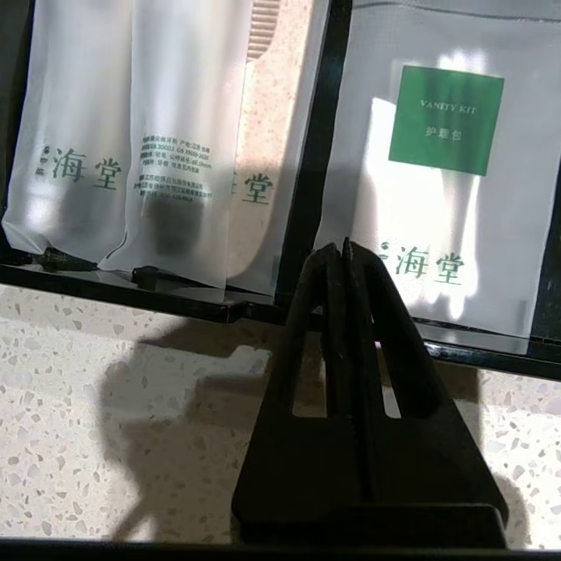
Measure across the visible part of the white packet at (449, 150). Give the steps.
Actual size: about 7.1 cm
Endpoints: (334, 129), (557, 170)
Size in pixels = sqrt((557 - 334)^2 + (170 - 129)^2) = 227 px
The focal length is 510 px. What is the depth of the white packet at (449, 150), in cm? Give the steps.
Depth = focal length * actual size / size in pixels = 510 * 7.1 / 227 = 16.0 cm
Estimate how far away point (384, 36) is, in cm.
15.3
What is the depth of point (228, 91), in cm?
15.7
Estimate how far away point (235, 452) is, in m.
0.172
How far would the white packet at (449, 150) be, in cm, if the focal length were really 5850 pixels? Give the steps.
Depth = focal length * actual size / size in pixels = 5850 * 7.1 / 227 = 183.0 cm
